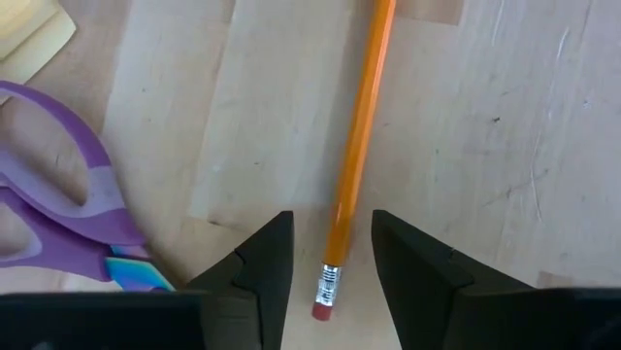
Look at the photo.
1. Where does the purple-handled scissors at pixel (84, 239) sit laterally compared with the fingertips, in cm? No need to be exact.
left by 10
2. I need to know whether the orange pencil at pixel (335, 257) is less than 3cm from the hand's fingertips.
yes
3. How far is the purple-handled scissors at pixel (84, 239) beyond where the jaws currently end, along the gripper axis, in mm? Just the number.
10
